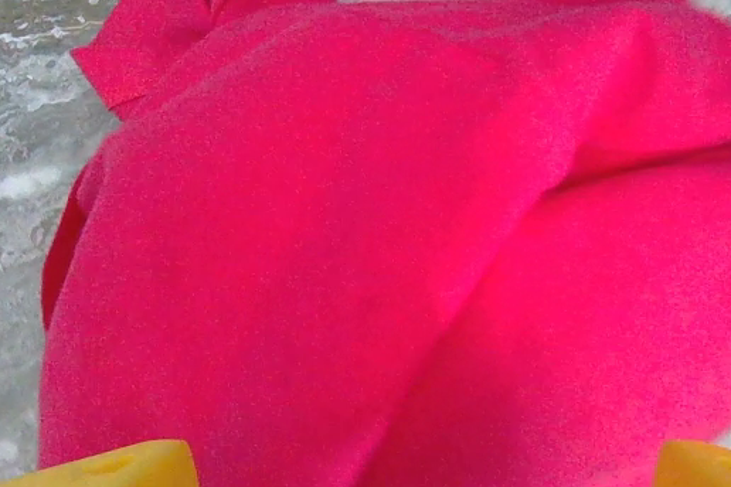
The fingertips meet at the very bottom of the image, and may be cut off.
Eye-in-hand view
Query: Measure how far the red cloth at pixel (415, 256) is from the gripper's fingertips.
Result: 0.05 m.
